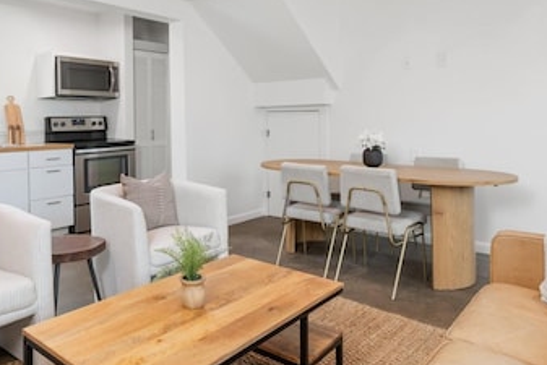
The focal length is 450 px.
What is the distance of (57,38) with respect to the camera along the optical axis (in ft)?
14.9

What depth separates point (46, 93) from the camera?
4.31 m

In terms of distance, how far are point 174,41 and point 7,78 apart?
68.2 inches

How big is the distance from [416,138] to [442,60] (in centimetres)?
77

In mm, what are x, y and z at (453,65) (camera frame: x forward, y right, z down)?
(4336, 1645, -1109)

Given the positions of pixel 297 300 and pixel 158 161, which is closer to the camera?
pixel 297 300

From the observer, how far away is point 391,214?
10.8 ft

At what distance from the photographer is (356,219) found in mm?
3404

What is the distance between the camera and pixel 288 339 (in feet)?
7.08

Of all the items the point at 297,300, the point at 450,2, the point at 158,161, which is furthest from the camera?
the point at 158,161

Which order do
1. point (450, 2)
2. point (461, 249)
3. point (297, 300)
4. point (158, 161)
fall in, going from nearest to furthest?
point (297, 300) < point (461, 249) < point (450, 2) < point (158, 161)

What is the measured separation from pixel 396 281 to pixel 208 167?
7.88 ft

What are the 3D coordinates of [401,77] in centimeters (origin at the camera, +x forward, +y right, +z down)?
(461, 125, -108)

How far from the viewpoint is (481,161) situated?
4298 mm

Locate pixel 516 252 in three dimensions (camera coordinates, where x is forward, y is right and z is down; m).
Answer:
(2.19, 1.05, 0.29)

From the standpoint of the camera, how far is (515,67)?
13.3 feet

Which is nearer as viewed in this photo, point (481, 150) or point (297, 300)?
point (297, 300)

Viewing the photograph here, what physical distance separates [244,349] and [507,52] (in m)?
3.69

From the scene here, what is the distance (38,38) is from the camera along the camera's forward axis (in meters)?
4.39

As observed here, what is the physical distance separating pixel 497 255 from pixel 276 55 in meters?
3.27

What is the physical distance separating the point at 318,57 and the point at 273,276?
120 inches

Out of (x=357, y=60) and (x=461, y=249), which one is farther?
(x=357, y=60)

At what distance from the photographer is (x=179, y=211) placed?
3.16 meters
